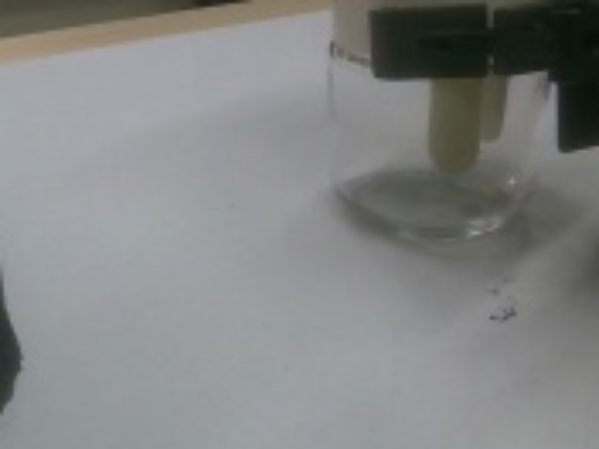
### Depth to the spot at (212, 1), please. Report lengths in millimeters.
1629 millimeters

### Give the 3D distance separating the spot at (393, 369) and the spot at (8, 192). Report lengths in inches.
6.6 inches

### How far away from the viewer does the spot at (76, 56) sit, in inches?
17.0 inches

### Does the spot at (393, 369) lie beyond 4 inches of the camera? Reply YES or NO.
YES

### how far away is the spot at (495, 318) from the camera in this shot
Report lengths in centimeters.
25.7 centimeters

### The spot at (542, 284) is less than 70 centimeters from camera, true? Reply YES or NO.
YES

